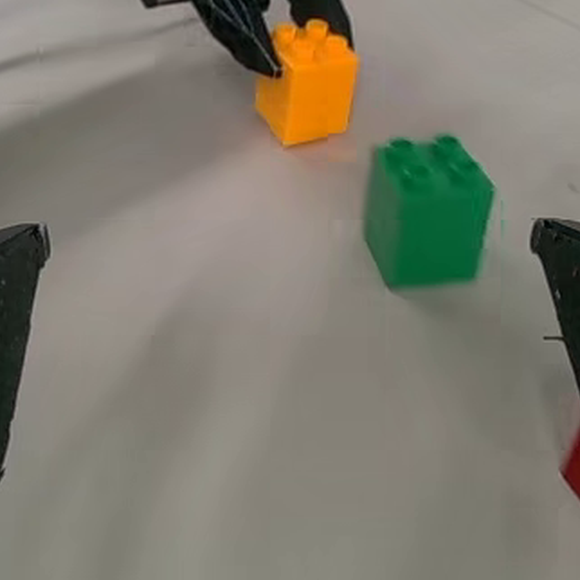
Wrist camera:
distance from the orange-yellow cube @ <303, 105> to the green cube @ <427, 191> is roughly 9.3 cm
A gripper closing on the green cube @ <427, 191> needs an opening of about 4.1 cm.
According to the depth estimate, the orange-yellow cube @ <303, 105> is 29.8 cm from the camera.
